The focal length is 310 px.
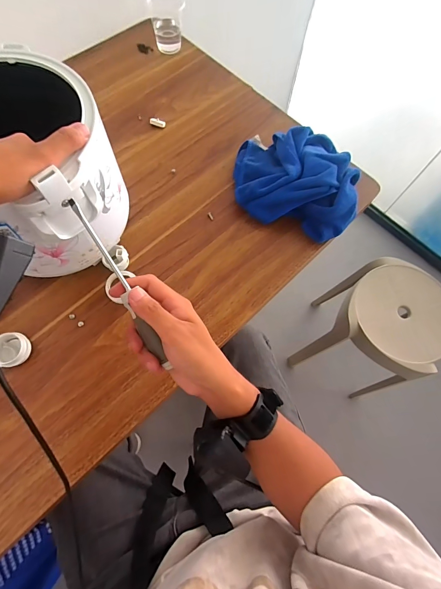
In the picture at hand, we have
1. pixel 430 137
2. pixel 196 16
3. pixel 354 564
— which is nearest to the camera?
pixel 354 564

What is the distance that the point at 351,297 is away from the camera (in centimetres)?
74.7

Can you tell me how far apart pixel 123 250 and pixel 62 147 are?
162mm

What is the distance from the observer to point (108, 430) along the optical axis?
0.369 metres

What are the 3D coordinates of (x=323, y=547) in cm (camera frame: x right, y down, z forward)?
(10.2, 25.0, 30.2)

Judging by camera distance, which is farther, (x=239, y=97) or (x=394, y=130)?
(x=394, y=130)

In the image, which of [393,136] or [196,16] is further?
[393,136]

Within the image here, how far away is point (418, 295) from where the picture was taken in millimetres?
744

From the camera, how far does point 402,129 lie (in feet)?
4.033

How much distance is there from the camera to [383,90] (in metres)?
1.286

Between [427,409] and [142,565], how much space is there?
3.845 ft

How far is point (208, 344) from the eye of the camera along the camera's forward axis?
0.943 feet

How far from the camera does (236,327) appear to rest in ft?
1.372

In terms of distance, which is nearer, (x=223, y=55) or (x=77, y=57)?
(x=77, y=57)

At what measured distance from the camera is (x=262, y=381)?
0.562 metres

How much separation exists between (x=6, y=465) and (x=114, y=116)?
55.0 centimetres

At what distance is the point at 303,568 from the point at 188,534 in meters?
0.184

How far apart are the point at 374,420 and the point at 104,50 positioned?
1.404m

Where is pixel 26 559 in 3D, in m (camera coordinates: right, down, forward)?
(-0.494, 0.675, 0.780)

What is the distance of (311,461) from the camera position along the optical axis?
332 mm

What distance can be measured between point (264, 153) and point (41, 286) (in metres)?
0.398

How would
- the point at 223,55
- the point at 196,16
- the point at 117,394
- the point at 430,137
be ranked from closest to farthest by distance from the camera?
the point at 117,394 → the point at 196,16 → the point at 223,55 → the point at 430,137

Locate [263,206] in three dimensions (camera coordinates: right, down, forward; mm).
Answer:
(63, -131, 453)
